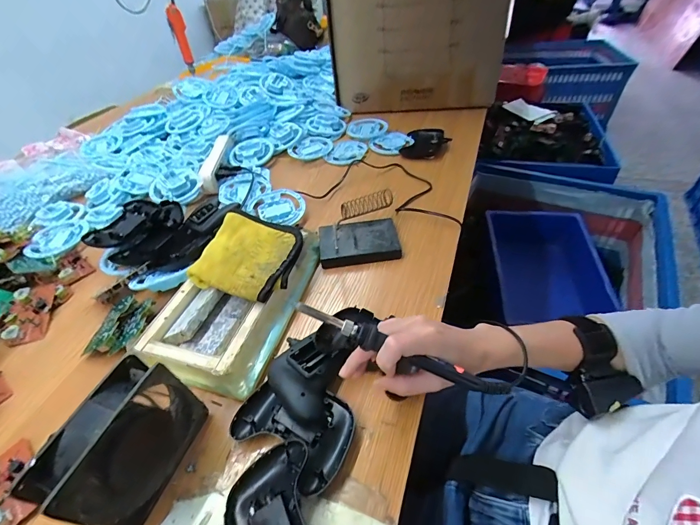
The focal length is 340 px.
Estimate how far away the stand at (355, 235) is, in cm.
56.1
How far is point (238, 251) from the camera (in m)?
0.48
